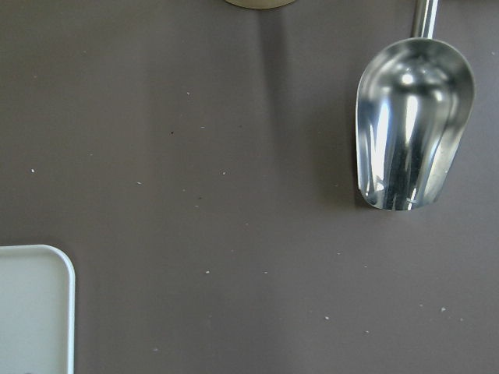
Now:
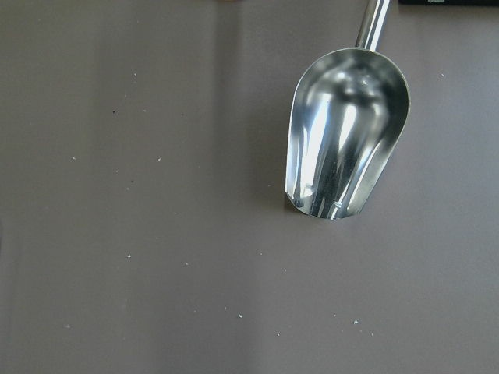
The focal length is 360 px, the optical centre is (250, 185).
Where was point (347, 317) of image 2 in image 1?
[434, 306]
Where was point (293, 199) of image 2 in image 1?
[367, 196]
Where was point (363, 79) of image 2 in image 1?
[422, 68]
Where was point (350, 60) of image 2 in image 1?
[406, 51]
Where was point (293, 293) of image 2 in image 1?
[377, 288]
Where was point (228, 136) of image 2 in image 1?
[288, 142]
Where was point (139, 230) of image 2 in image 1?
[214, 245]
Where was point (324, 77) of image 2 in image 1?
[383, 71]
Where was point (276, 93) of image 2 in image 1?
[329, 92]
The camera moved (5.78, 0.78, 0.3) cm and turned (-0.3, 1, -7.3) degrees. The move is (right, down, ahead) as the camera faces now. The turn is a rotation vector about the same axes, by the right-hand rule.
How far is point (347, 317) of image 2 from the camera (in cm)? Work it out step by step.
Same point in image 1: (434, 306)
Lens distortion: small
Corrected for the turn = (434, 306) rotated by (0.3, -1, 7.3) degrees = (409, 325)
Disparity in x = 409 - 347 = 62 px
Pixels from centre = 409 - 250 = 159 px
Depth = (focal length × move right - pixels from centre × move ahead) / disparity = (360 × 5.78 - 159 × 0.3) / 62 = (2080.8 - 47.7) / 62 = 2033.1 / 62 = 32.8 cm
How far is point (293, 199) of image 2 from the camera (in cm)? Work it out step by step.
Same point in image 1: (367, 196)
Lens distortion: small
Corrected for the turn = (367, 196) rotated by (0.3, -1, 7.3) degrees = (358, 208)
Disparity in x = 358 - 293 = 65 px
Pixels from centre = 358 - 250 = 108 px
Depth = (focal length × move right - pixels from centre × move ahead) / disparity = (360 × 5.78 - 108 × 0.3) / 65 = (2080.8 - 32.4) / 65 = 2048.4 / 65 = 31.5 cm
